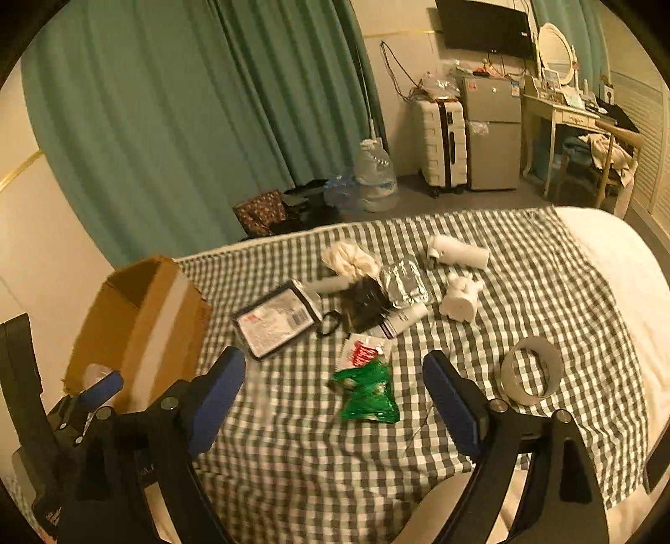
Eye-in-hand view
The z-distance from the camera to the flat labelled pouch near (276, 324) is 0.35 m.
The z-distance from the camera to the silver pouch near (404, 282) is 0.36 m.
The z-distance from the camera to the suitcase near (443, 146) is 1.25 m.
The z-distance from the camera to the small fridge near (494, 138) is 1.13 m.
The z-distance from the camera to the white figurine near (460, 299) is 0.28 m.
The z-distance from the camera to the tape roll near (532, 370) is 0.22 m.
